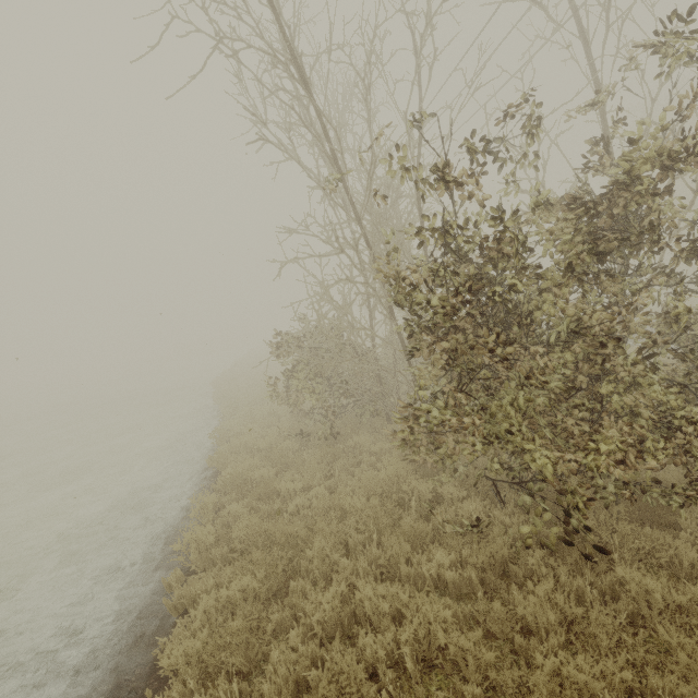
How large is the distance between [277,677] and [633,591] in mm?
3779

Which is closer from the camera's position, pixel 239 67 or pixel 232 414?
pixel 239 67

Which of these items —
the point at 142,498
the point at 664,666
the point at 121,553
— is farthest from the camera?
the point at 142,498

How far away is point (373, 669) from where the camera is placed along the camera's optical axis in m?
3.76

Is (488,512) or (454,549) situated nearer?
(454,549)

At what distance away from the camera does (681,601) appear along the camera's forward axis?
11.3 feet

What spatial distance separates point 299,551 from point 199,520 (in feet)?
10.3

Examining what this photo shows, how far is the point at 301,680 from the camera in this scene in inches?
142

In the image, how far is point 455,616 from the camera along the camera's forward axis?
4086mm

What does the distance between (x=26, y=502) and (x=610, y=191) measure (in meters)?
16.4

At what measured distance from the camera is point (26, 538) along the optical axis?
29.0 ft

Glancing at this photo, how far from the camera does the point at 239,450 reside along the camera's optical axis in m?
10.3

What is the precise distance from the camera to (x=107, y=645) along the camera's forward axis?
481 centimetres

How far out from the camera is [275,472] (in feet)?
28.0

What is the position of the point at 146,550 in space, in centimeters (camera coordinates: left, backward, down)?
(398, -687, 396)

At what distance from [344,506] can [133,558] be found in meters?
4.26

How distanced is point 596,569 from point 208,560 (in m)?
5.55

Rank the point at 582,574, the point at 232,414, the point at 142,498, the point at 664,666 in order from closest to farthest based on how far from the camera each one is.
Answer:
the point at 664,666
the point at 582,574
the point at 142,498
the point at 232,414

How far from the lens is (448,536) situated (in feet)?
16.3

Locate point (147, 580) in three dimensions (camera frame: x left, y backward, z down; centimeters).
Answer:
(342, -593, 394)

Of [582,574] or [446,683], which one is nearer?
[446,683]

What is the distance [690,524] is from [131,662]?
25.2 ft

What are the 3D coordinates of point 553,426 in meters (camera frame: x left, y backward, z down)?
(-2.87, -4.91, 1.10)
